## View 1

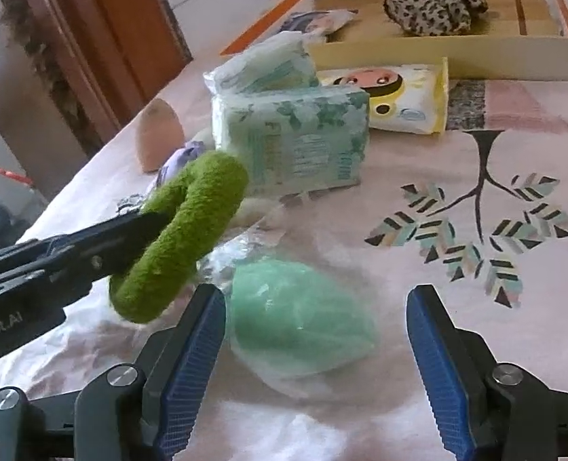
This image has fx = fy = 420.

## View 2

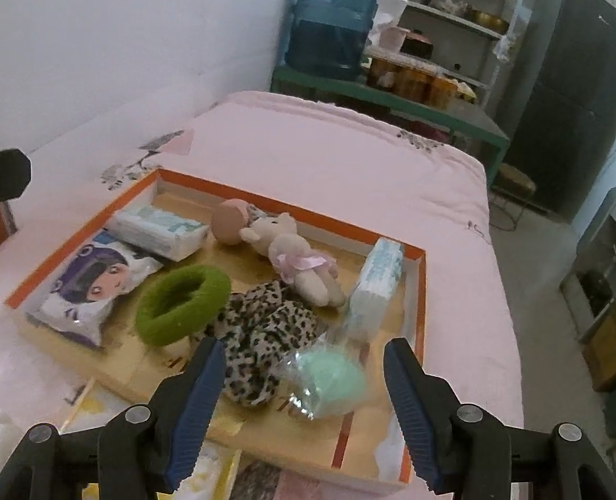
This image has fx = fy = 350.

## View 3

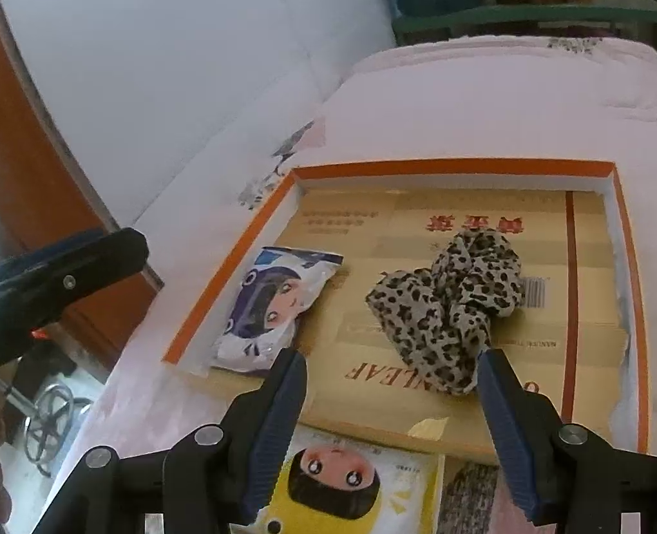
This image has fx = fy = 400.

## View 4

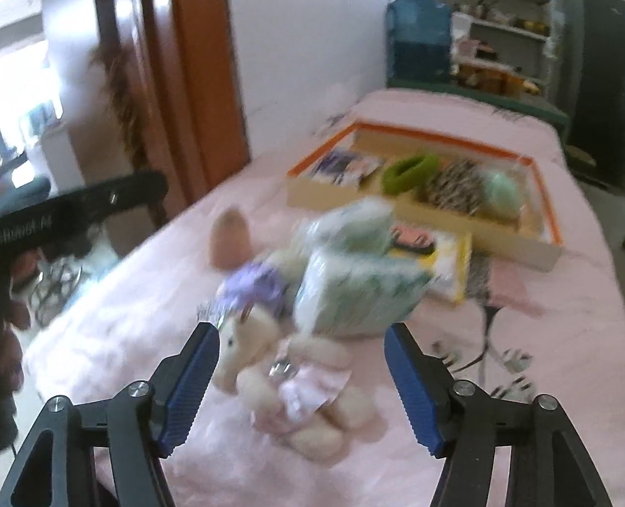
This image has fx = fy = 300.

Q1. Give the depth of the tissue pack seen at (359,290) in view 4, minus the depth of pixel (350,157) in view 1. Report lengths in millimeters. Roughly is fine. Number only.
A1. -52

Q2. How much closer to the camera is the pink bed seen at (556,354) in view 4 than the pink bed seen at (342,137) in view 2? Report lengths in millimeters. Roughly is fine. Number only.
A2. 424

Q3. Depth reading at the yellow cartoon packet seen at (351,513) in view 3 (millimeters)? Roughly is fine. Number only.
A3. 173

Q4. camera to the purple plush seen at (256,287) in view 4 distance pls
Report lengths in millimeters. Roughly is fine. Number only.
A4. 206

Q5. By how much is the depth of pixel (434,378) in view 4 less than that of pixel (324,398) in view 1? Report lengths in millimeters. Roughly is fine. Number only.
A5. 71

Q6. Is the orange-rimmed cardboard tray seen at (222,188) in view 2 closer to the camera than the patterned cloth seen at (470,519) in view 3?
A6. No.

